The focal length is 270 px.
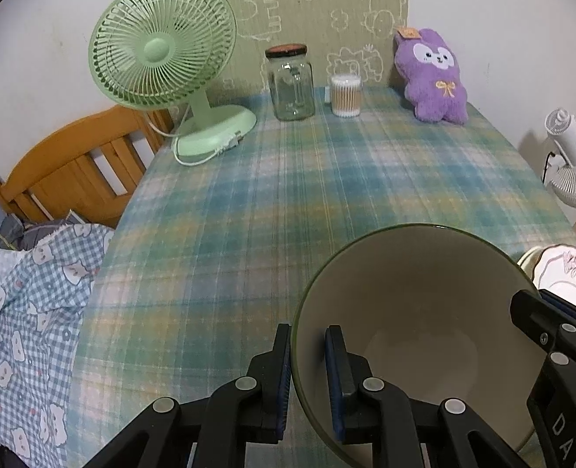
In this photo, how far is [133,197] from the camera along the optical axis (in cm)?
39.5

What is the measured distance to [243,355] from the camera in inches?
8.39

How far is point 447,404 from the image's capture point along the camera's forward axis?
0.182 ft

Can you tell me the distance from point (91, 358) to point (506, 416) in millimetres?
367

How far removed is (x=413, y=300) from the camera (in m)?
0.14

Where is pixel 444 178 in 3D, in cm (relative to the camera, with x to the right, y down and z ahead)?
(21.1, -8.1, 31.9)

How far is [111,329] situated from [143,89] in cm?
31.1

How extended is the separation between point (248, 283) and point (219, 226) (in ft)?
0.30

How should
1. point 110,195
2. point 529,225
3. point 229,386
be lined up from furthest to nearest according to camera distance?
1. point 110,195
2. point 529,225
3. point 229,386

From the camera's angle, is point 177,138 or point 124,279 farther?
point 177,138

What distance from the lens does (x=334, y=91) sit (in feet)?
1.40

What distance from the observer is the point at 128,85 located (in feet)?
0.93

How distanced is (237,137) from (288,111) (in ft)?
0.34

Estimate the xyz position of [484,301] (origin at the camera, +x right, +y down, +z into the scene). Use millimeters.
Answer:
(106, 34, 114)

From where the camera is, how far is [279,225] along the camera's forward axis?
0.30m

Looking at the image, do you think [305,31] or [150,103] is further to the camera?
[305,31]

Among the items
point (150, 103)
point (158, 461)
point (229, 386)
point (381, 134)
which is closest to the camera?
point (158, 461)

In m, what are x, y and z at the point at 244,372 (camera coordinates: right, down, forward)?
(-0.039, 0.115, 0.203)

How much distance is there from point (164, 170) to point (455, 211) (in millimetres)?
448

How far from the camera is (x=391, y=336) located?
0.14 metres

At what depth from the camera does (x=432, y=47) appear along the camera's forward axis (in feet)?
1.22

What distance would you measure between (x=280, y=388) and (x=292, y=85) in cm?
44.1
